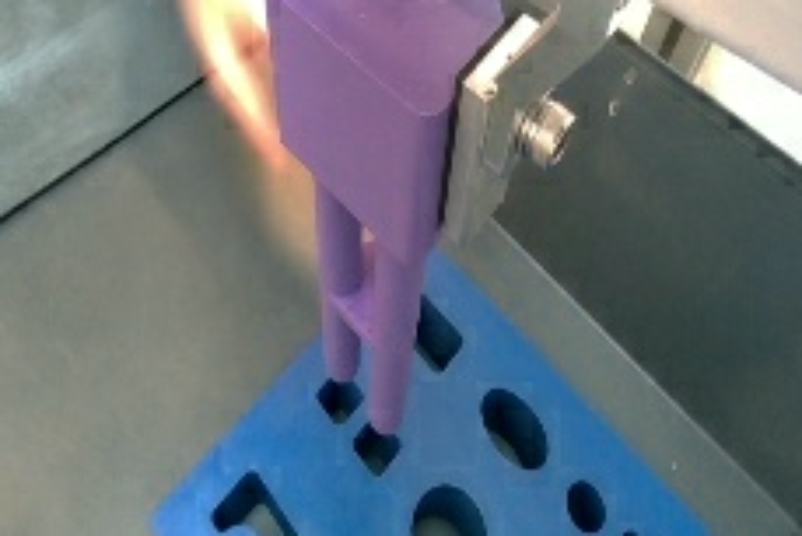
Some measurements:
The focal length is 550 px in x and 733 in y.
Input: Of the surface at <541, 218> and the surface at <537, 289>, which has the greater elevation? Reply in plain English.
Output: The surface at <541, 218> is higher.
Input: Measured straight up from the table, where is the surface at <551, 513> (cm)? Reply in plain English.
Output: It's 4.8 centimeters up.
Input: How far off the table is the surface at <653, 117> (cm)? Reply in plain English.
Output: It's 13.9 centimeters up.
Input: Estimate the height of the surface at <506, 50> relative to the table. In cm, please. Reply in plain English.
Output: Its height is 29.6 centimeters.
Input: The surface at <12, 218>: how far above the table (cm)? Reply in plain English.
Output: Its height is 0.0 centimeters.
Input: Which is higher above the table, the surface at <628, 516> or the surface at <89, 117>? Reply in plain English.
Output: It's the surface at <628, 516>.
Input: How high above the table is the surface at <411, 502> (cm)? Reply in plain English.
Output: Its height is 4.8 centimeters.
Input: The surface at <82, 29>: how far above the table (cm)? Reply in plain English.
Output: Its height is 6.2 centimeters.
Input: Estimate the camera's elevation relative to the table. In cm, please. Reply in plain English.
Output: It's 36.8 centimeters up.
